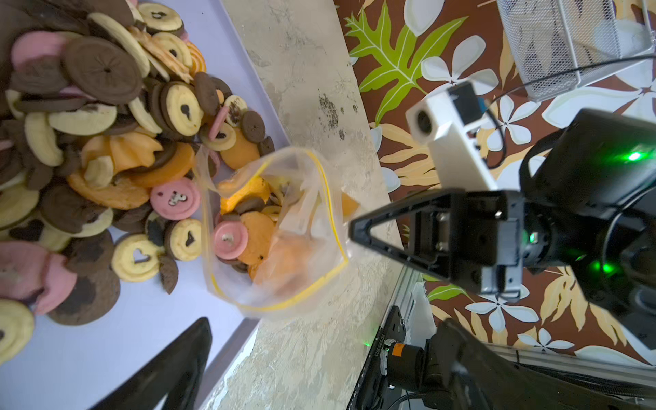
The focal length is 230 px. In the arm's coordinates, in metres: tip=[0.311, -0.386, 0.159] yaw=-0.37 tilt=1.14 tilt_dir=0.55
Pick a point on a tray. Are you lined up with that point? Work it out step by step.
Tray: at (73, 363)
Spot straight below the gripper: (181, 313)
Offset right in the image ≈ -0.052 m
Offset up in the image ≈ -0.021 m
Image right, in the arm's axes = (cos(yaw), sin(yaw)) = (cos(-0.37), sin(-0.37)) = (0.932, -0.362)
Image up, in the arm's axes = (-sin(yaw), cos(yaw)) = (0.362, 0.932)
Move = offset right * image right + offset up * image up = -0.052 * (0.932, -0.362) + (-0.021) * (0.362, 0.932) = (-0.056, -0.001) m
Goal = tip + move = (0.311, -0.386) + (-0.056, -0.001) = (0.255, -0.387) m
Distance to move = sqrt((-0.056)^2 + (-0.001)^2) = 0.056 m
Lined up (within 0.02 m)? 0.056 >= 0.02, so no
